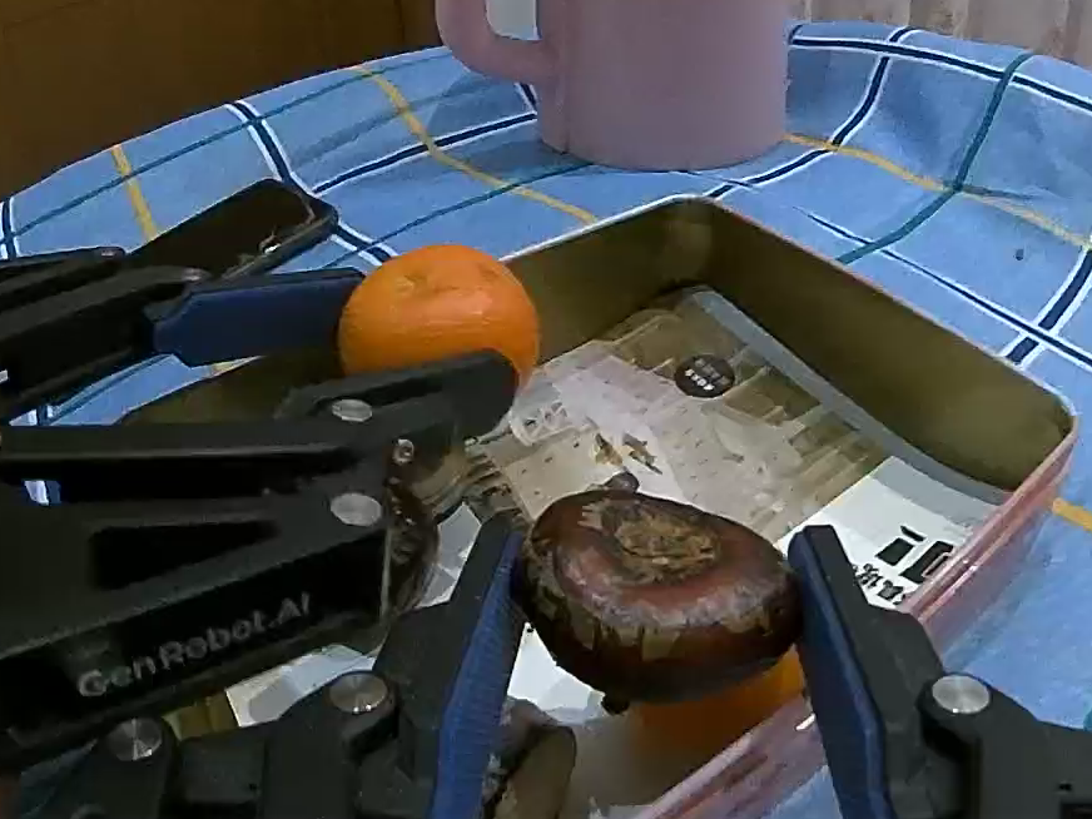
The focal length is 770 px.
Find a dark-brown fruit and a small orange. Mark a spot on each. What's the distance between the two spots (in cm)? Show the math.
Dark-brown fruit: at (645, 594), depth ≈ 10.1 cm
Small orange: at (443, 301), depth ≈ 16.3 cm
Difference in the image plane ≈ 6.2 cm
Depth difference = 16.3 - 10.1 = 6.2 cm
Distance = √(difference in the image plane² + depth difference²) = √(6.2² + 6.2²) = 8.8 cm
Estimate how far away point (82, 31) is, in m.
0.76
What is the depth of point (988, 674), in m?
0.16
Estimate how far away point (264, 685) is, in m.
0.15
